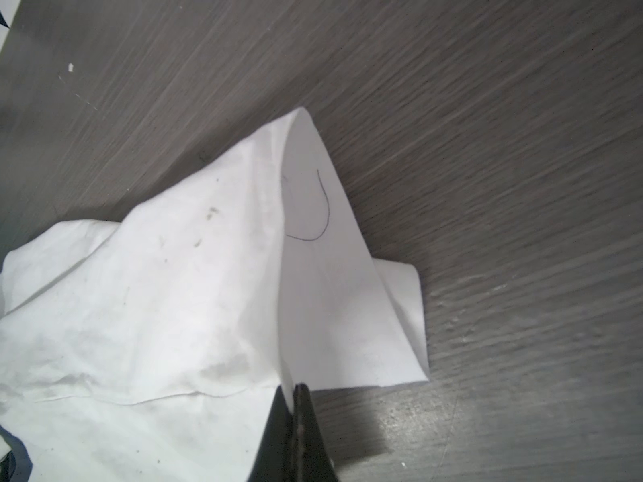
I want to know how far the spot at [175, 44] is from the camera. In inches, please. Number only. -> 7.0
Depth to the spot at [475, 460], please. In inches, please. Number only. -> 5.2
Camera distance of the spot at [413, 440], in inches? Number only. -> 5.6
Please compute the straight-line distance between the spot at [392, 423] and the spot at [486, 280]. In inches, please. Number only. -> 3.3
Pick the nearer of the spot at [105, 328] and the spot at [392, 423]. -> spot at [392, 423]
What depth does the camera see the spot at [134, 409] at, in inches? Number only. -> 7.6
Please report the distance between the lens and the spot at [486, 280]. In inches, please. Number only. -> 5.0
